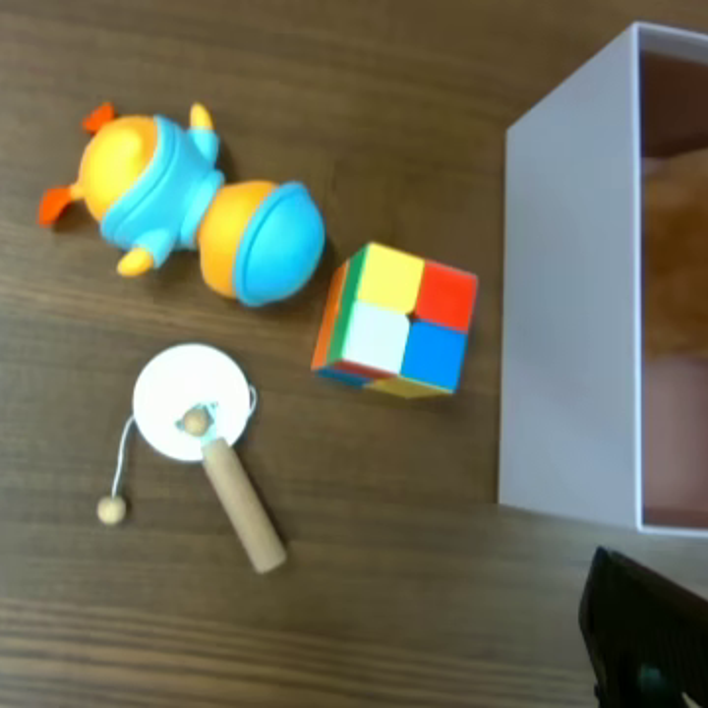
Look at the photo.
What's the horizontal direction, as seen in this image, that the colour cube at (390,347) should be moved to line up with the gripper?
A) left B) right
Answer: A
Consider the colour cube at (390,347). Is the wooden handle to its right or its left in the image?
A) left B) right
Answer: A
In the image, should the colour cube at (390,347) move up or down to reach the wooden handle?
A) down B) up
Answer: A
